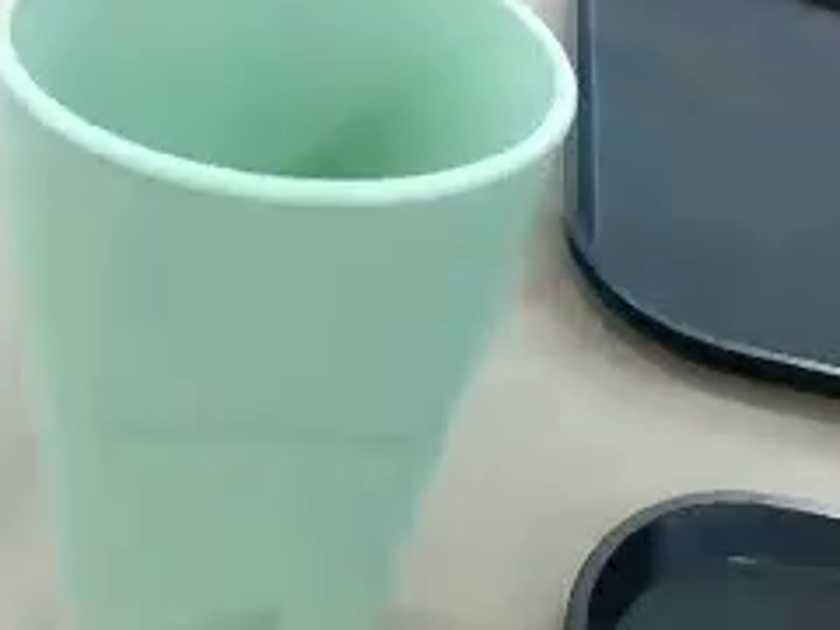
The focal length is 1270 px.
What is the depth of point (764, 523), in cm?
32.5
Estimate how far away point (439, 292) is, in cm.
17.3
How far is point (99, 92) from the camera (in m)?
0.221
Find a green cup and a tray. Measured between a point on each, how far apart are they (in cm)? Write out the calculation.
Green cup: pixel (285, 127), depth ≈ 23.9 cm
Tray: pixel (827, 190), depth ≈ 47.5 cm
Gap across the image ≈ 22.0 cm
Depth gap = 47.5 - 23.9 = 23.6 cm
Distance = √(gap across the image² + depth gap²) = √(22.0² + 23.6²) = 32.3 cm
